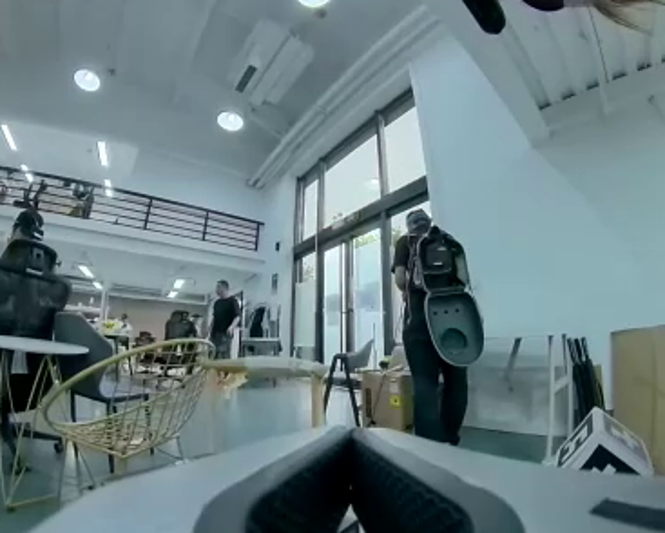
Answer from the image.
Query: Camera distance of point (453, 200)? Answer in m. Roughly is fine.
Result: around 2.60m
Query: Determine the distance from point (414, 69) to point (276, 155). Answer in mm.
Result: around 3360mm
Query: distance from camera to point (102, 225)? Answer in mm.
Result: around 4483mm
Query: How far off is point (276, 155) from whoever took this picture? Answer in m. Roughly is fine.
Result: around 5.74m
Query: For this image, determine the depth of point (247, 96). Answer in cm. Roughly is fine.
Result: around 466cm
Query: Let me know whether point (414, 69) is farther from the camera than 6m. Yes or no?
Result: no
